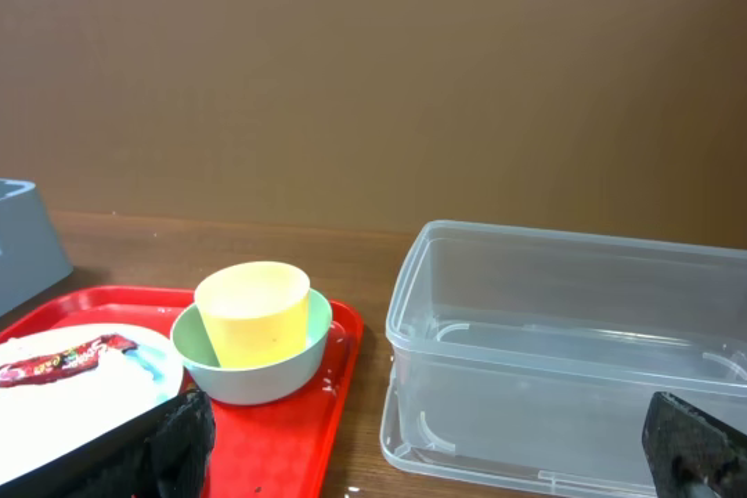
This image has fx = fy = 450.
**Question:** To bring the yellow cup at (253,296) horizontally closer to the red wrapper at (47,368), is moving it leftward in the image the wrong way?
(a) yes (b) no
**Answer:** (b) no

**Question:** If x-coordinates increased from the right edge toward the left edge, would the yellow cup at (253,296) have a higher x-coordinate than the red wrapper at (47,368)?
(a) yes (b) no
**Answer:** (b) no

